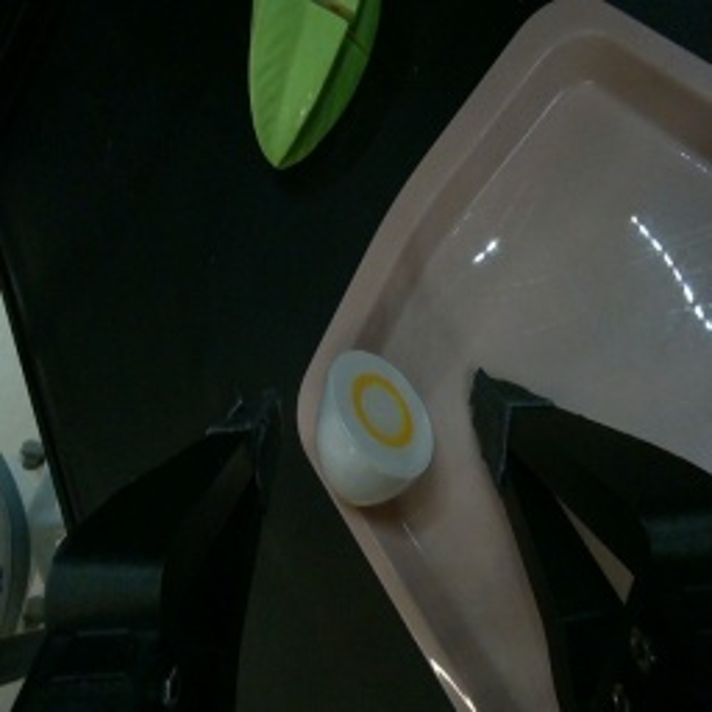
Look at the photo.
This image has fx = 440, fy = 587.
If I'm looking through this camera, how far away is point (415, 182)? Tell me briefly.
Estimated at 0.162 metres.
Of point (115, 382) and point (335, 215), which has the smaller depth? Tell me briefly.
Point (335, 215).
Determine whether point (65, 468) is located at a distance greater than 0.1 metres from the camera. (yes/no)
yes
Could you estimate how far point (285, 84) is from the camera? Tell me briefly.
It's roughly 0.174 metres from the lens.
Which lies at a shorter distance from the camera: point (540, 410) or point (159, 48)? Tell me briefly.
point (540, 410)
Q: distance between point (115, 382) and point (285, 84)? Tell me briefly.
The distance is about 0.157 metres.
